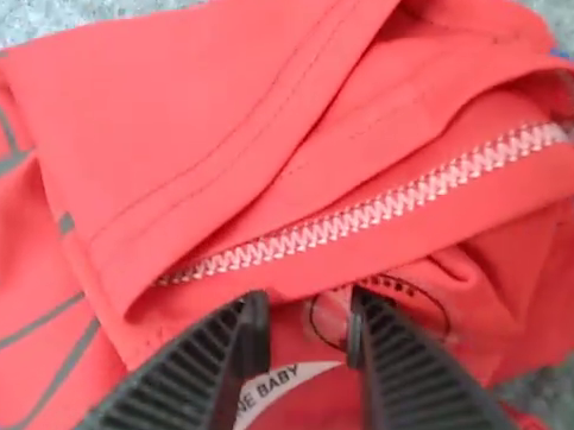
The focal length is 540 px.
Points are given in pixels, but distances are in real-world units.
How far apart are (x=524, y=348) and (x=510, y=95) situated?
67 millimetres

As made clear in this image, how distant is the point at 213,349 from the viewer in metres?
0.107

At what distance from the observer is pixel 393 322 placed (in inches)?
4.56

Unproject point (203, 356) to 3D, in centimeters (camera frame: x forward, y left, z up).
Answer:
(10.3, 1.6, -2.7)

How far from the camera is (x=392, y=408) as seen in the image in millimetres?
91

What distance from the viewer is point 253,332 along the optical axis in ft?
0.374

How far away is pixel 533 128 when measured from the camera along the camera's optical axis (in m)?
0.118

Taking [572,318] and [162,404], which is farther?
[572,318]

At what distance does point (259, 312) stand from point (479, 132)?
6.3 centimetres

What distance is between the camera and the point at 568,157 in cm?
11.6

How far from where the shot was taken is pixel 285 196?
0.406 feet

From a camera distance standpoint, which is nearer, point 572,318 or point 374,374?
point 374,374

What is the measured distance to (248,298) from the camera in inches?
4.86

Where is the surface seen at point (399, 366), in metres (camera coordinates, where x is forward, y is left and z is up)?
(0.101, -0.021, -0.028)

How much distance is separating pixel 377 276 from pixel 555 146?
1.87 inches

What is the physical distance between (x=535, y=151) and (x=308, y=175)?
0.162 feet

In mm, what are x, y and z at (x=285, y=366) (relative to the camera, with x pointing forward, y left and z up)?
(135, 0, -38)

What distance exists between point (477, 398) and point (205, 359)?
0.161 feet

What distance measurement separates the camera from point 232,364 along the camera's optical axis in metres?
0.106
